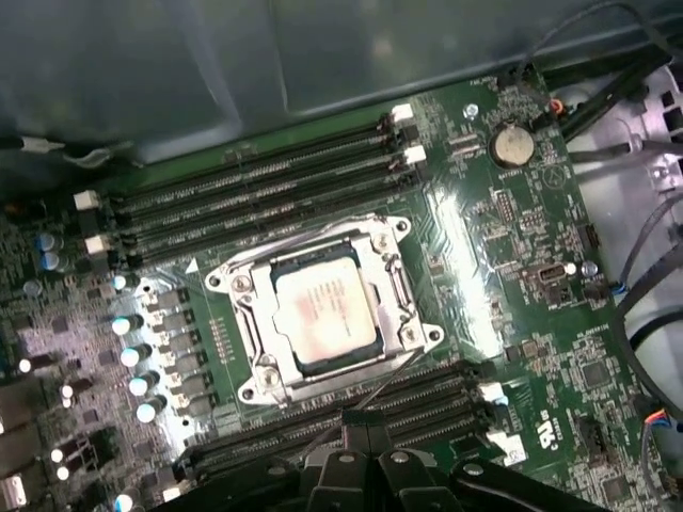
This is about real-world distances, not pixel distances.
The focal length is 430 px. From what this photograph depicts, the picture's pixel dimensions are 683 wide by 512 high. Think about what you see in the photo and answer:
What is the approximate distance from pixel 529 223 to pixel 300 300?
122 millimetres

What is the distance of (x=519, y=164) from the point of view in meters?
0.210

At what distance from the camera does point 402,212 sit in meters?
0.210

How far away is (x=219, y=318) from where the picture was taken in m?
0.202

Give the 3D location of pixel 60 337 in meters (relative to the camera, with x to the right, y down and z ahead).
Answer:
(-0.131, 0.036, 0.196)

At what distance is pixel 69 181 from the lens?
19.6cm

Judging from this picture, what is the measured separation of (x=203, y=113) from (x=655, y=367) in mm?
264

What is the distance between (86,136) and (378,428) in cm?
15.6

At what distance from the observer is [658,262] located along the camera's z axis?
17.5 centimetres

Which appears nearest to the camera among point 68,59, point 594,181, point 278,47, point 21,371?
point 68,59

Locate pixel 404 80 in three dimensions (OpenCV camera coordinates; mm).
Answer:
(31, -86, 201)

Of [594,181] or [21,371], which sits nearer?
[21,371]

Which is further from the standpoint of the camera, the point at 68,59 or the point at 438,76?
the point at 438,76

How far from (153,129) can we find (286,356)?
0.378 feet

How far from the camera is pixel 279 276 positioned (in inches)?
7.83

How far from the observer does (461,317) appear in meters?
0.210

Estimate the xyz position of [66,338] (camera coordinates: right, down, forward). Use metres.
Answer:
(-0.128, 0.037, 0.197)

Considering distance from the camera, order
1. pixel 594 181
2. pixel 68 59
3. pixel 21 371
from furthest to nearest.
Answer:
pixel 594 181 → pixel 21 371 → pixel 68 59

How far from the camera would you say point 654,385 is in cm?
20.6

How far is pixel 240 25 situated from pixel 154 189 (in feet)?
0.336

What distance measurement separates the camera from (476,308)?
21.1 cm

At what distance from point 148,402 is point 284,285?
8.1 cm

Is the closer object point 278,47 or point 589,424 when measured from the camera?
point 278,47
